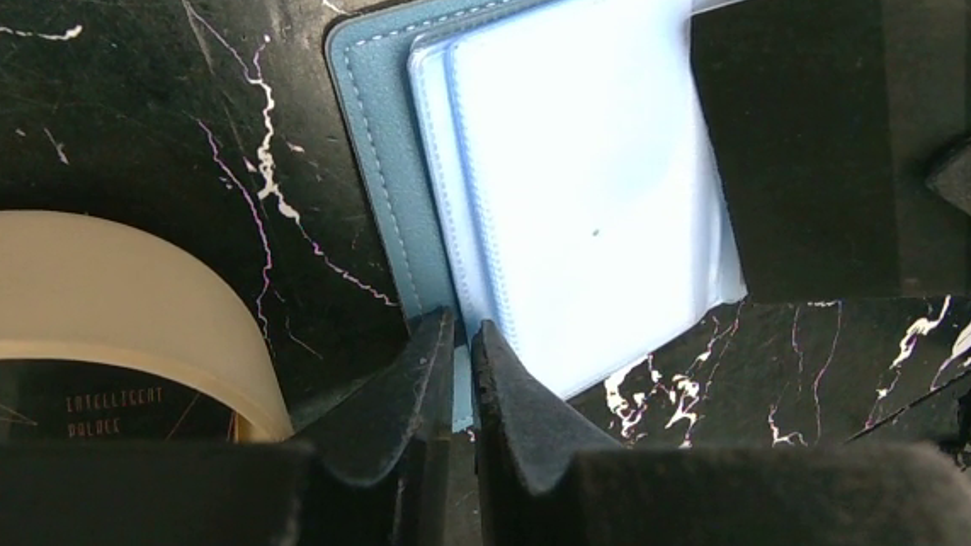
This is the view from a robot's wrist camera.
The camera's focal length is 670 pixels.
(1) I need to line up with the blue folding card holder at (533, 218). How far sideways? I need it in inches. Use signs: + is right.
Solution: 0.6
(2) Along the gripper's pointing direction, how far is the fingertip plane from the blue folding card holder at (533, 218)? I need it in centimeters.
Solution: 1.1
